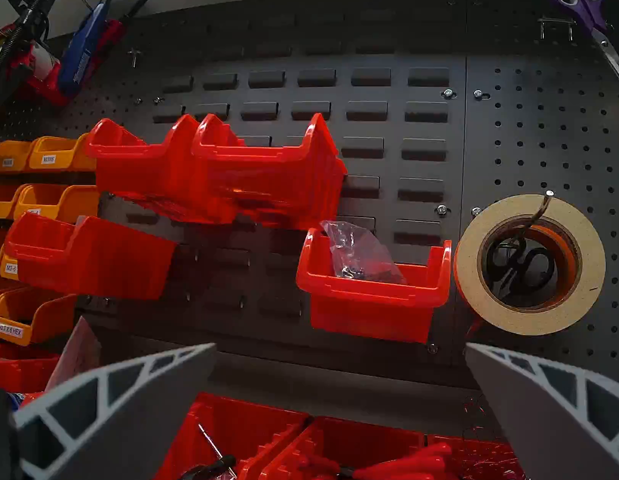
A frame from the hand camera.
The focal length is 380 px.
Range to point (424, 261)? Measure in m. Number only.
0.396
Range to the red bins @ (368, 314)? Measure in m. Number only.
0.255
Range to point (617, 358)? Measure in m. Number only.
0.318
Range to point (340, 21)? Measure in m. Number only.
0.506
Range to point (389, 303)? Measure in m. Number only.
0.239
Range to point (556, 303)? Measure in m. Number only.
0.264
